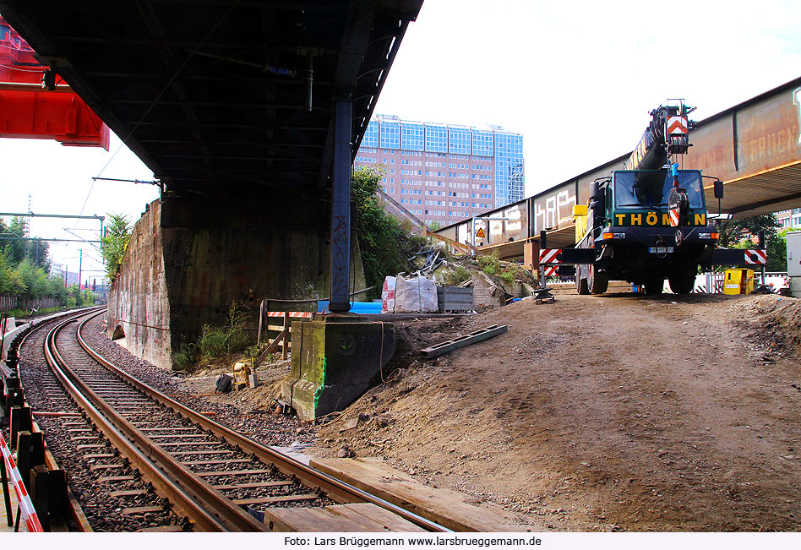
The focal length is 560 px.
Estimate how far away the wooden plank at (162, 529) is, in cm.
445.3
